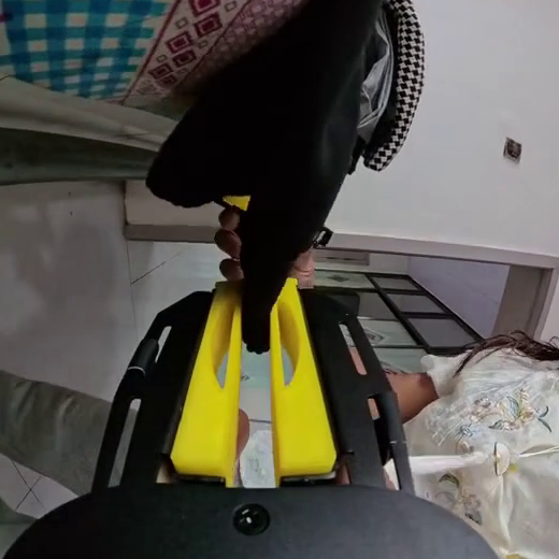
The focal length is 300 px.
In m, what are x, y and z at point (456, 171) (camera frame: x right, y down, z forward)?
(0.744, -0.452, 1.110)

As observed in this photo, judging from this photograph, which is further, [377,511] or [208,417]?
[208,417]

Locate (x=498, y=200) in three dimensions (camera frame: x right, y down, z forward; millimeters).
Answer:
(1012, -365, 1171)

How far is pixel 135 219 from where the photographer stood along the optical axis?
1.322 m

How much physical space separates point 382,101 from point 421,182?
0.607m

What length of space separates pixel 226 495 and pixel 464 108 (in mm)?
1436

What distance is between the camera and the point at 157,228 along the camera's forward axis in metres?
1.333

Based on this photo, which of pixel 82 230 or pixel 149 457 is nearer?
pixel 149 457

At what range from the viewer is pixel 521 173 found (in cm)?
112.1

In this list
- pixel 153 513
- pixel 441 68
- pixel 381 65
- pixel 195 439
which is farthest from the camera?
pixel 441 68

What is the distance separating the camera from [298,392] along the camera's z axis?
7.8 centimetres

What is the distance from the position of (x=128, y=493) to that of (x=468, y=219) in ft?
4.862

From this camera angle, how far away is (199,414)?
7.0 centimetres

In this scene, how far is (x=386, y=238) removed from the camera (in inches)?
47.72

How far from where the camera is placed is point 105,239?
1.160 metres

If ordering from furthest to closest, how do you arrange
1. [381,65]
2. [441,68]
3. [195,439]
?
[441,68]
[381,65]
[195,439]

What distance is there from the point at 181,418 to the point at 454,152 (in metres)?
1.373

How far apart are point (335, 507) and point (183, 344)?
0.063 meters

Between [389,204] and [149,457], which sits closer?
[149,457]

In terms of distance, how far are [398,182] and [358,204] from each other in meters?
0.188

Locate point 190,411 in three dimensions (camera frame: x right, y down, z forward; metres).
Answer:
(-0.022, 0.034, 0.071)

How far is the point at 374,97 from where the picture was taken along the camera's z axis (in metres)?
0.623

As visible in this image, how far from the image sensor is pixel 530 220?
3.996 ft
